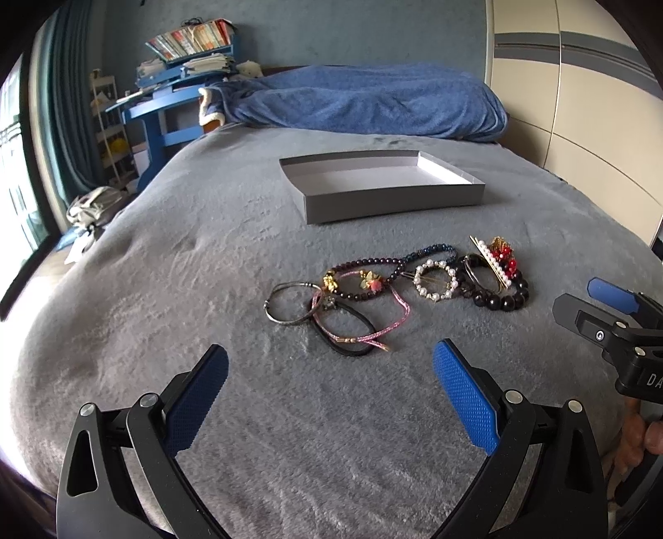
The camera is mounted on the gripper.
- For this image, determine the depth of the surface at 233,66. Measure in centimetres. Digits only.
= 115.0
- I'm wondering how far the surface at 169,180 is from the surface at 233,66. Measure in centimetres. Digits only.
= 138.4
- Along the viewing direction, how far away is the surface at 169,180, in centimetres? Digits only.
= 43.1
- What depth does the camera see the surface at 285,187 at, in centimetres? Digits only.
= 38.2
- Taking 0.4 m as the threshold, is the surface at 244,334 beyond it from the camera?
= no
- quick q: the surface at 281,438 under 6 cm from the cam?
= no
